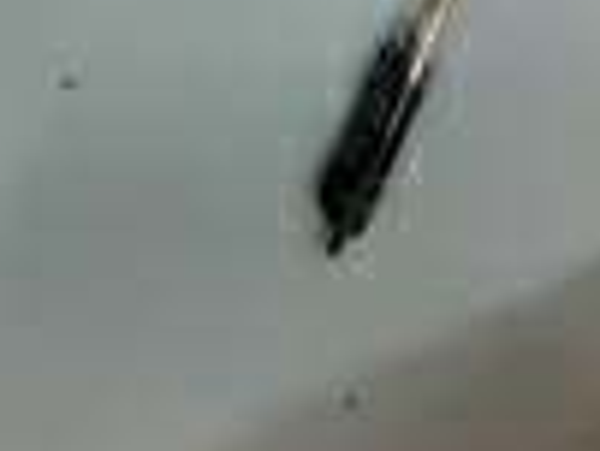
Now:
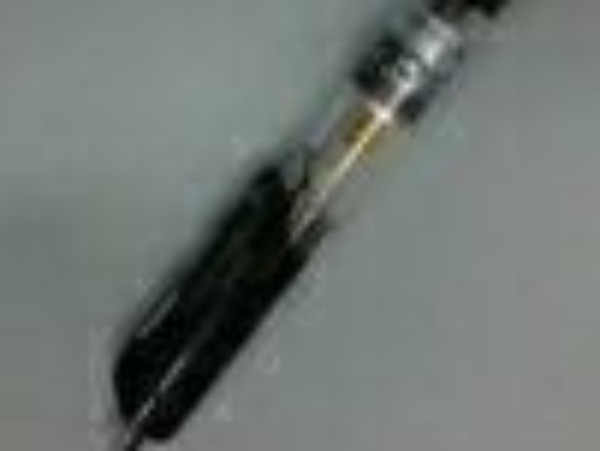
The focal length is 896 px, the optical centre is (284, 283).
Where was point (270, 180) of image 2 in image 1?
[388, 51]
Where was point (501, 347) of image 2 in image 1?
[559, 121]
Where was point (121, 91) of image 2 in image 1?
[286, 21]
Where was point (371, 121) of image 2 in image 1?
out of view
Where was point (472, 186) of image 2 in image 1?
[515, 20]
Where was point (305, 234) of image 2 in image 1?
[423, 75]
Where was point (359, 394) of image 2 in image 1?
[474, 178]
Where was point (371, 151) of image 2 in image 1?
[450, 11]
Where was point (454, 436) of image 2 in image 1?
[542, 190]
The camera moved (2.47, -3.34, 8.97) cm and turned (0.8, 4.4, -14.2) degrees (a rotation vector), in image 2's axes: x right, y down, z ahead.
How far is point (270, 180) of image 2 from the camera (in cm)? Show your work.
Same point in image 1: (388, 51)
Lens distortion: small
With the camera's turn undone = (388, 51) rotated by (-0.8, -4.4, 14.2) degrees = (371, 90)
Shift in x = 371 - 270 = 101 px
Pixels from centre = 371 - 284 = 87 px
Depth = (focal length * move right - pixels from centre * move ahead) / shift = (896 * 2.47 - 87 * 8.97) / 101 = (2213.12 - 780.39) / 101 = 1432.73 / 101 = 14.2 cm
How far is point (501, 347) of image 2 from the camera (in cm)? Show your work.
Same point in image 1: (559, 121)
Lens distortion: small
With the camera's turn undone = (559, 121) rotated by (-0.8, -4.4, 14.2) degrees = (514, 199)
Shift in y = 199 - 347 = -148 px
Pixels from centre = 199 - 283 = -84 px
Depth = (focal length * move down - pixels from centre * move ahead) / shift = (896 * (-3.34) - (-84) * 8.97) / (-148) = (-2992.64 - (-753.48)) / (-148) = -2239.16 / (-148) = 15.1 cm
